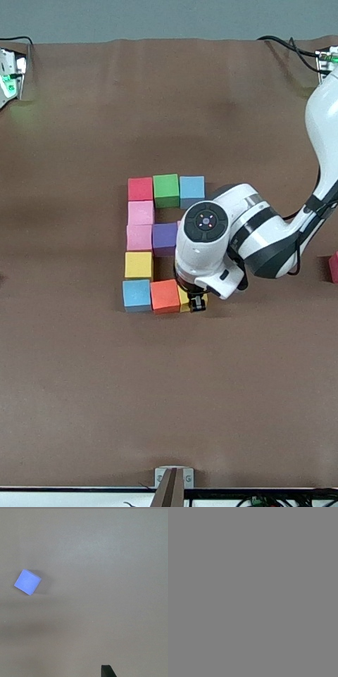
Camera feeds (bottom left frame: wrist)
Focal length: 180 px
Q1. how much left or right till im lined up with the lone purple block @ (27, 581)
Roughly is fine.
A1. 9 cm left.

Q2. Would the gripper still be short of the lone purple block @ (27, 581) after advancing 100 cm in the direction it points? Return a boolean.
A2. False

